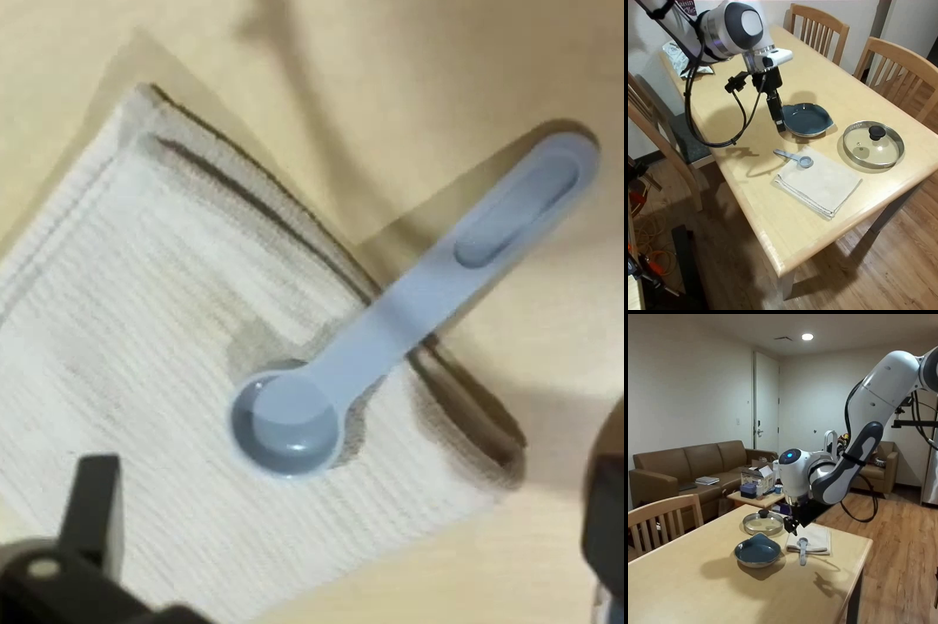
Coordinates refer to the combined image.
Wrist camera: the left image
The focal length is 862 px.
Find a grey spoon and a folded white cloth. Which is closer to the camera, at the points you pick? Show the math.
Grey spoon: at (398, 322), depth ≈ 27.5 cm
Folded white cloth: at (134, 322), depth ≈ 32.8 cm
Depths: 27.5 < 32.8
Answer: grey spoon
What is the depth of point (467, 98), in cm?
24.8
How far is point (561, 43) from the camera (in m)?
0.231
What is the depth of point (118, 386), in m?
0.348
